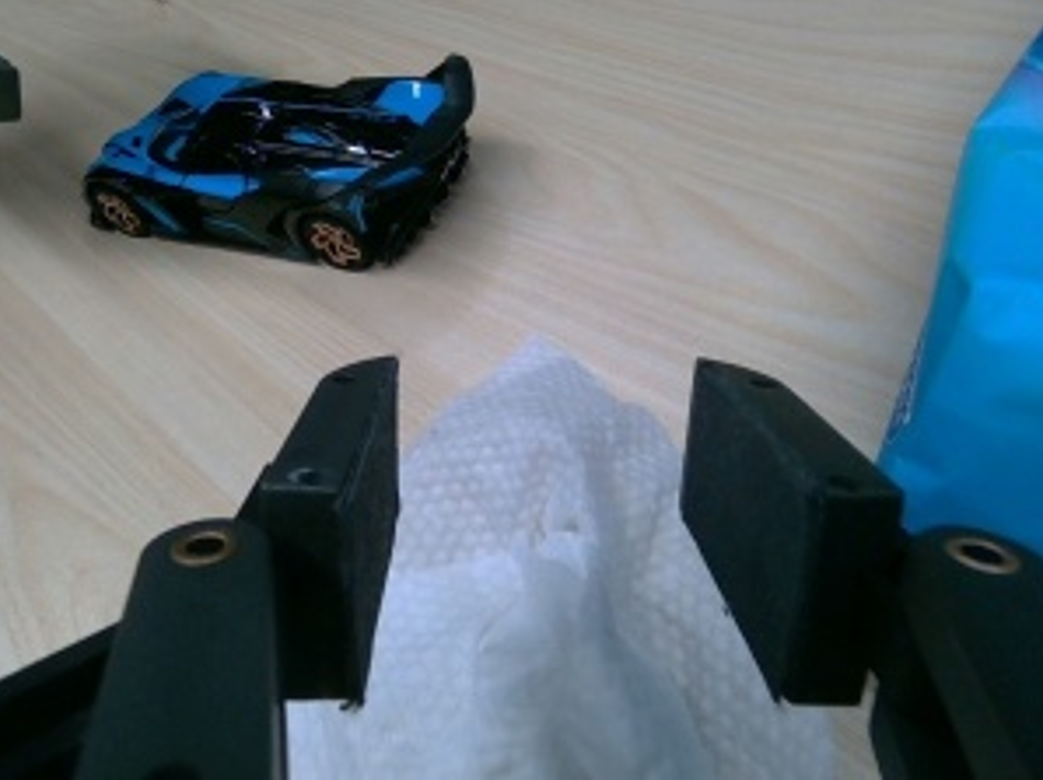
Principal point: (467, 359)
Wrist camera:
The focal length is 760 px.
Assuming the axes x right, y down, z forward, what is the location of the white textured wipe in meters relative to the camera?

(0.017, 0.055, 0.137)

in camera coordinates (x right, y down, z forward), what is the position of the car? use meters.

(-0.055, -0.057, 0.229)

